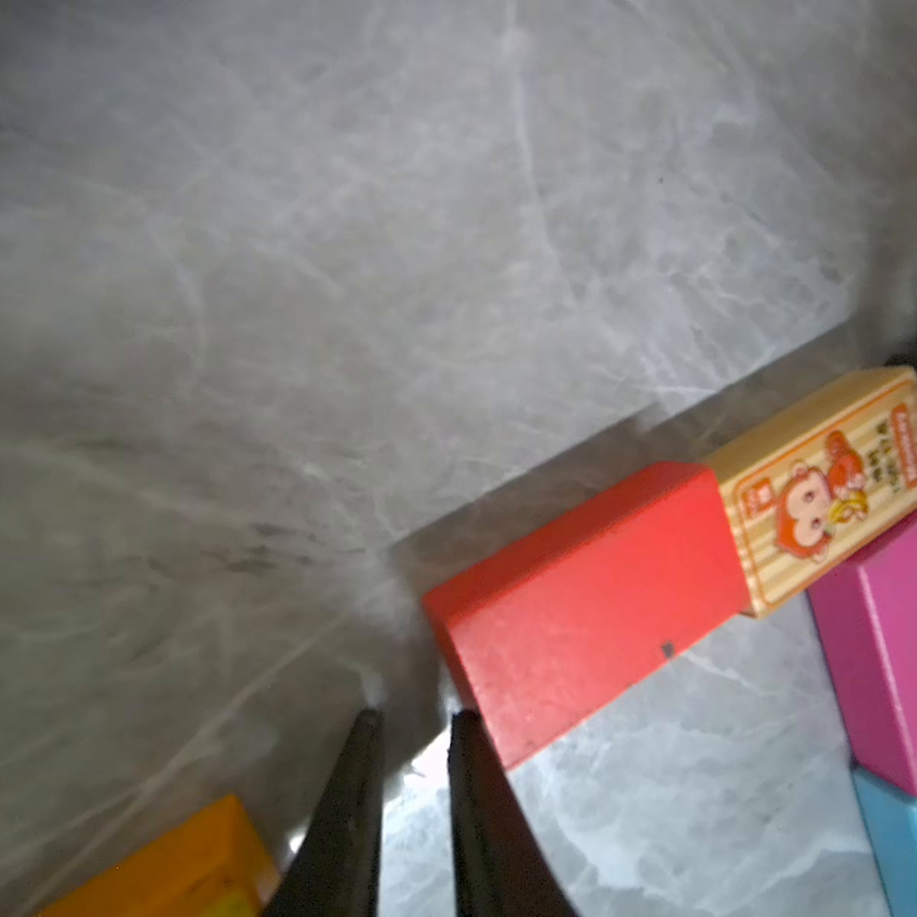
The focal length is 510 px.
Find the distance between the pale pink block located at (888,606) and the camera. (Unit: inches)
About 4.6 inches

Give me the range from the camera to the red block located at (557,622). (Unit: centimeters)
About 9.2 centimeters

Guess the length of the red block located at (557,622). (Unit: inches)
About 2.4 inches

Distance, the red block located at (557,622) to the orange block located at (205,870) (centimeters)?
About 6.7 centimeters

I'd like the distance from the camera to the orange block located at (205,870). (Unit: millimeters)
About 78 millimeters

